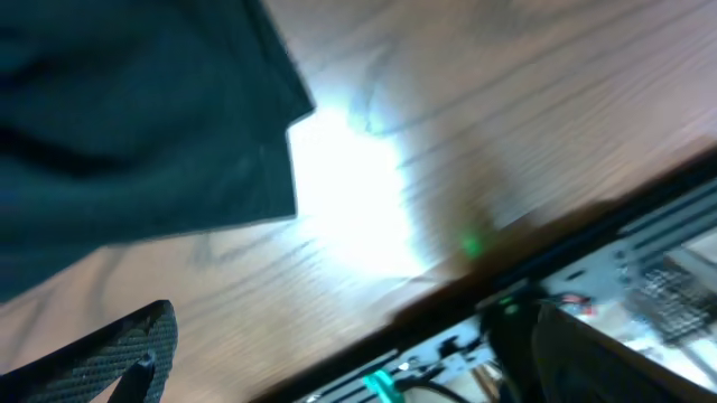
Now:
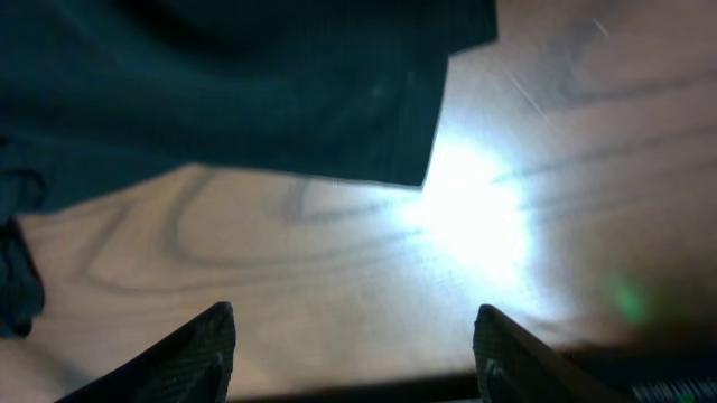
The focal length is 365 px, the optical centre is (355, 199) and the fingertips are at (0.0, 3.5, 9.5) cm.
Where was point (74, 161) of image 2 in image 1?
out of view
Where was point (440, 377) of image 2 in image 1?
[359, 341]
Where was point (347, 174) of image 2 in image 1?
[237, 220]
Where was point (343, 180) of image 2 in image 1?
[236, 226]
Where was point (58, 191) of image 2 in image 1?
out of view
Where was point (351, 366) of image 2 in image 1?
[288, 360]
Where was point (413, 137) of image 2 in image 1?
[278, 184]
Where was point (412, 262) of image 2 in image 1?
[309, 266]
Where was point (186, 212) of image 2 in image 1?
[107, 285]
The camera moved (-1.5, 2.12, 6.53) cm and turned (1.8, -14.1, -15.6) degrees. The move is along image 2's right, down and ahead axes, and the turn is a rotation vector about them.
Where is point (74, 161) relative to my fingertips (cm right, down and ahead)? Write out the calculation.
Match in image 1: out of view, so can't triangulate
Depth by eye: about 21.2 cm
Right of the camera: about -16.5 cm
Down from the camera: about -2.2 cm
From the fingertips = (right, down, depth) - fingertips = (-16.5, -2.2, 21.2) - (0.0, 3.5, 9.5) = (-16.5, -5.7, 11.7) cm
Would the fingertips close on that exact spot? no
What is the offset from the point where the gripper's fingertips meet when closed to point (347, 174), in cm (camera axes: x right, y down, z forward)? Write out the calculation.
Match in image 1: (237, 220)
Lens distortion: small
With the camera's turn undone = (237, 220) rotated by (-1.8, 14.1, 15.6) degrees = (327, 211)
Parallax in y = 211 - 174 = 37 px
Pixels from centre = 211 - 199 = 12 px
Depth = (focal length * move down - pixels from centre * move ahead) / parallax = (365 * 2.12 - 12 * 6.53) / 37 = (773.8 - 78.36) / 37 = 695.44 / 37 = 18.8 cm
Right of the camera = (x - centre x) * depth / focal length = (347 - 355) * 18.8 / 365 = -0.4 cm
Down from the camera = (y - centre y) * depth / focal length = (174 - 199) * 18.8 / 365 = -1.3 cm
From the fingertips = (right, down, depth) - fingertips = (-0.4, -1.3, 18.8) - (0.0, 3.5, 9.5) = (-0.4, -4.8, 9.3) cm
Would the fingertips close on that exact spot? no
